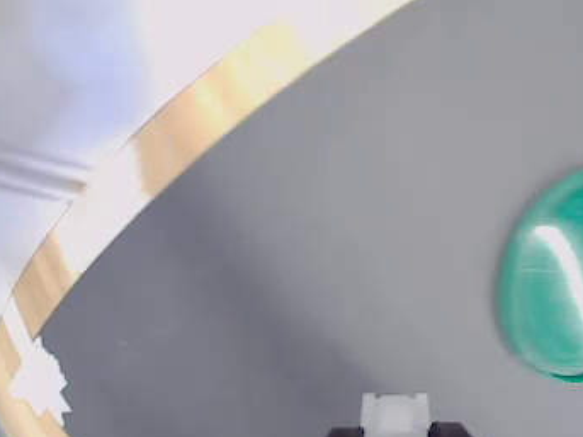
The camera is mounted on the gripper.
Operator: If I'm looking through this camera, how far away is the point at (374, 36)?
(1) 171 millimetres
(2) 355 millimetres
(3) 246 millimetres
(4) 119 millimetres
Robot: 1
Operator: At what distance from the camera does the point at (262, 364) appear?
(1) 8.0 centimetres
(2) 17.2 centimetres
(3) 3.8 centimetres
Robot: 2
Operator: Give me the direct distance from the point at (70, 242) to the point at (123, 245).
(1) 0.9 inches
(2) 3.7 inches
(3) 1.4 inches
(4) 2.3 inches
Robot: 3
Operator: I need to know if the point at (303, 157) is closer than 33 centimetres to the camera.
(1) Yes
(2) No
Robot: 1
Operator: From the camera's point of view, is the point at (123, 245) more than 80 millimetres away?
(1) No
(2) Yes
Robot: 2
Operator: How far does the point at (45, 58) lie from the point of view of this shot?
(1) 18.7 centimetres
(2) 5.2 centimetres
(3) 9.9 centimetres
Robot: 3
